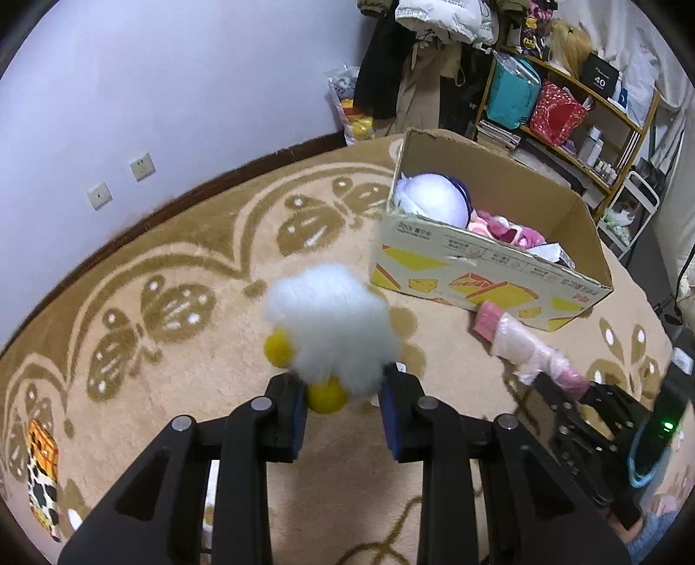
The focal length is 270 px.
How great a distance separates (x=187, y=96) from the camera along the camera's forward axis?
661mm

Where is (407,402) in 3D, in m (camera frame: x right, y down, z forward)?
(0.020, 0.038, 0.078)

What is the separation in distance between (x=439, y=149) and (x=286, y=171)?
0.243 meters

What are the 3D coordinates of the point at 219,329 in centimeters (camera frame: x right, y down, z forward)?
(-11.8, 4.3, 23.1)

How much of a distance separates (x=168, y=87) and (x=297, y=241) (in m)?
0.885

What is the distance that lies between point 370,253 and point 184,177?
0.991 m

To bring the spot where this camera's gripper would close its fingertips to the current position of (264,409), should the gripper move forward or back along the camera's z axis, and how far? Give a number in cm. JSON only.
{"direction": "back", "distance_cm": 5.8}

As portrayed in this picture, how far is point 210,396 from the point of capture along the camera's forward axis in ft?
0.641

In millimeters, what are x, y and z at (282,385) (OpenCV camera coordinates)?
(-21, 35, 86)

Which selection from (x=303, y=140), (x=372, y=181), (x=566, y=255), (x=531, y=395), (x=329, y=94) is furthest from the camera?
(x=303, y=140)

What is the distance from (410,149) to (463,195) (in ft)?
0.327

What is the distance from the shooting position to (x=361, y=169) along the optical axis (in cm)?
40.7

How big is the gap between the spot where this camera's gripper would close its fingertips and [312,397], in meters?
0.045

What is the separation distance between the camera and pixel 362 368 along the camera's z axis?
0.296 ft

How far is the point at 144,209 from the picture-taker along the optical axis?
33.17 inches

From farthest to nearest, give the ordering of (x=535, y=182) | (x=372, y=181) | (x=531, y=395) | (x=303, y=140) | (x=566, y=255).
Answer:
(x=303, y=140) > (x=372, y=181) > (x=535, y=182) > (x=531, y=395) > (x=566, y=255)

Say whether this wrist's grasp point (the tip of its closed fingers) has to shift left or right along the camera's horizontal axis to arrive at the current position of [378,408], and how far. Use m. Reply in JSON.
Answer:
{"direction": "right", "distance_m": 0.029}

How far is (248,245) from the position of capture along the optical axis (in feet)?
0.994

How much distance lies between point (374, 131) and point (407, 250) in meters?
1.102

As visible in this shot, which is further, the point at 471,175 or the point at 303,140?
the point at 303,140

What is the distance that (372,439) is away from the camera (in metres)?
0.191

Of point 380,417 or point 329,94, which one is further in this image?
point 329,94

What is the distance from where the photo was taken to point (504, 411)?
0.209m

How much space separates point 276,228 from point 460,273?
219 mm

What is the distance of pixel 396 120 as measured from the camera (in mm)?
1031

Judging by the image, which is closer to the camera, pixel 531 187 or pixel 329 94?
pixel 531 187

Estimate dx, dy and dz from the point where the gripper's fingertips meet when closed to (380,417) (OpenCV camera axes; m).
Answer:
(0.030, 0.076, 0.070)
